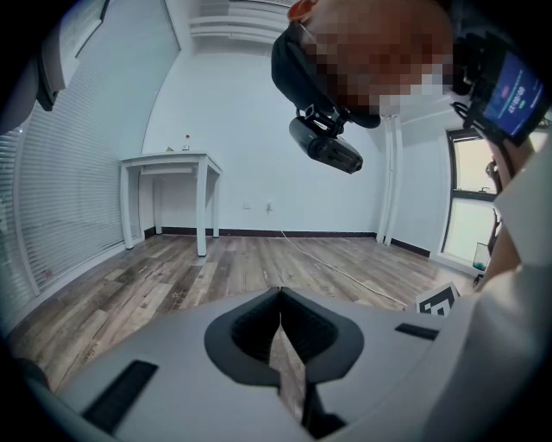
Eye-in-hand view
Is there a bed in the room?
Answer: No, there is no bed in view.
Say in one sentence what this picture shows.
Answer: It shows a sparsely furnished room seen past a grey and black gripper, with a person wearing a head-mounted device leaning into view.
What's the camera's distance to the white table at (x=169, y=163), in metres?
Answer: 0.73
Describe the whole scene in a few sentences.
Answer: A wide-angle view shows a mostly empty room with white walls, a wood-look floor and a simple table by the far wall. Blinds cover the left side and there is a window on the right. A person with a blurred face and a head-mounted device leans in at the top, and a grey and black gripper fills the bottom.
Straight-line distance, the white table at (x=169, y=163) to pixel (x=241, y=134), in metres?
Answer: 0.86
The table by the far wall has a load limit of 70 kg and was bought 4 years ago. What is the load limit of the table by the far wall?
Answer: Its load limit is 70 kg.
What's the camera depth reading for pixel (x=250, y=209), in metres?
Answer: 1.46
